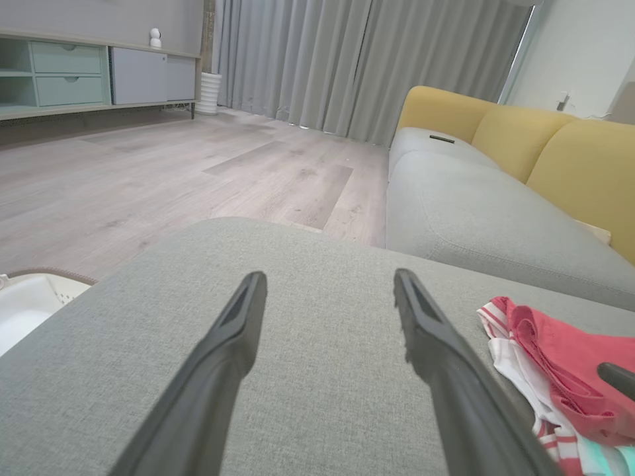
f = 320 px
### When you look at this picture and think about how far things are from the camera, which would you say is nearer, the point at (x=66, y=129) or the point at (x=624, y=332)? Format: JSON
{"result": "point at (x=624, y=332)"}

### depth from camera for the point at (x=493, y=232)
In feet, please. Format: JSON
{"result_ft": 2.3}

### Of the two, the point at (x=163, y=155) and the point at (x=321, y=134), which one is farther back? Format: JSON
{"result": "point at (x=321, y=134)"}

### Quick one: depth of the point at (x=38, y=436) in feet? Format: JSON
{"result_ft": 0.6}

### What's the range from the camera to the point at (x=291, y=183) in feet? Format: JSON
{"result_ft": 6.1}

